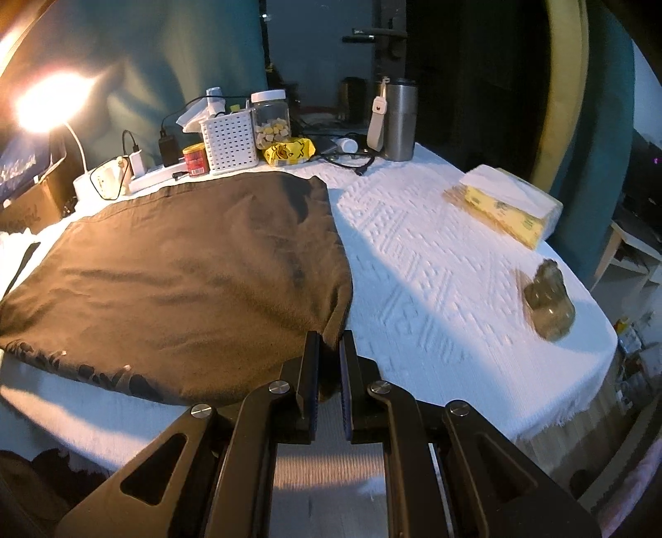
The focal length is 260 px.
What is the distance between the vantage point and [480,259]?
22.2 cm

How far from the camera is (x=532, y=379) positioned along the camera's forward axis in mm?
125

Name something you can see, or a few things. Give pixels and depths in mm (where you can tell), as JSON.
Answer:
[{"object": "small figurine", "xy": [548, 298]}, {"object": "white basket", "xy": [230, 141], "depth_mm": 402}, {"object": "steel tumbler", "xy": [399, 120], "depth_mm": 378}, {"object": "tissue pack", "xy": [505, 203], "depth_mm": 238}, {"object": "jar", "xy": [271, 120], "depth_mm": 398}]

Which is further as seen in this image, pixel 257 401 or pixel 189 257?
pixel 189 257

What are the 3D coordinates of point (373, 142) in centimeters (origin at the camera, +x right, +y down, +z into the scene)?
(8.1, -22.7, 41.0)

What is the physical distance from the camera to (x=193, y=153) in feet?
1.350

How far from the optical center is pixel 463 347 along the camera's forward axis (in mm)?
155

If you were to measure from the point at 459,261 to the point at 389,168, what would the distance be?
248 mm

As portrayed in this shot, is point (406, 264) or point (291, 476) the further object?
point (406, 264)

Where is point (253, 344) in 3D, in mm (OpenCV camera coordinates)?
(-45, 45, 147)

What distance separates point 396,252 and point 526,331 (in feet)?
0.461

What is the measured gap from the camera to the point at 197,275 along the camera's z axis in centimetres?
19.5

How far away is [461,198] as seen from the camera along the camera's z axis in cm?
32.1

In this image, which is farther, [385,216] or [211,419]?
[385,216]

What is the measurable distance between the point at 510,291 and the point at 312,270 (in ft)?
0.580

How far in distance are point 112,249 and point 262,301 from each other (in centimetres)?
26.9

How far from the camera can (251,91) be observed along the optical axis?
399 mm

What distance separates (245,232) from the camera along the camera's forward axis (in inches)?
9.00
